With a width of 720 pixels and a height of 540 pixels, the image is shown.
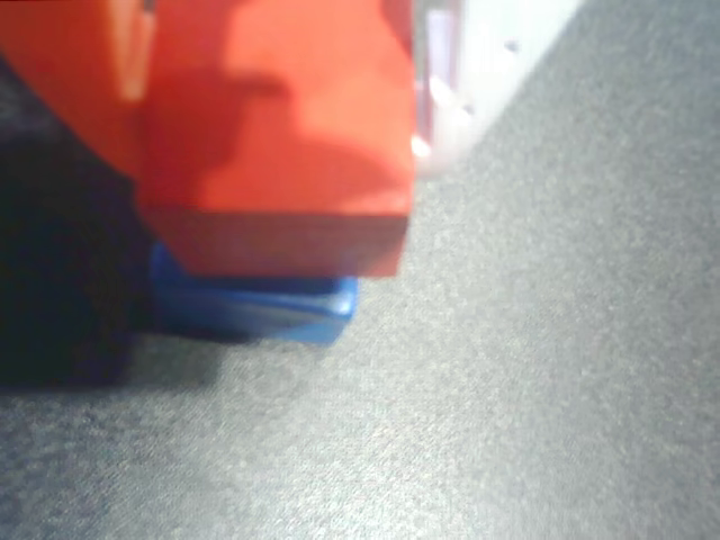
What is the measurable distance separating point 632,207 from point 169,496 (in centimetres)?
6.8

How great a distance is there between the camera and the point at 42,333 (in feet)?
0.243

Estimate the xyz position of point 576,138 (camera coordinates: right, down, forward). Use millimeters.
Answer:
(26, -17, 99)

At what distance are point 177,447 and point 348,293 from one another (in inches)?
0.93

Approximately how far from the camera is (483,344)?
0.085m

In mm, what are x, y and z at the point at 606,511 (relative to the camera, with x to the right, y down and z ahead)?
(26, 28, 84)

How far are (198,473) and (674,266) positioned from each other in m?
0.066

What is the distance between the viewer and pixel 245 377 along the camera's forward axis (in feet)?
0.252

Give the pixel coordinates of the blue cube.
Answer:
(263, 306)

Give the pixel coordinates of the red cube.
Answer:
(280, 125)

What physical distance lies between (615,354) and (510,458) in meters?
0.020

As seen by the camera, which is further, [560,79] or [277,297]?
[560,79]

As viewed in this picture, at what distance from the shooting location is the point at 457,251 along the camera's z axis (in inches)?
3.46

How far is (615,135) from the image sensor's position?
0.101 m

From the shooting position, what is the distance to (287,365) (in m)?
0.078

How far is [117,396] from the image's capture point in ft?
0.240

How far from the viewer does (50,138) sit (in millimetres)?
81
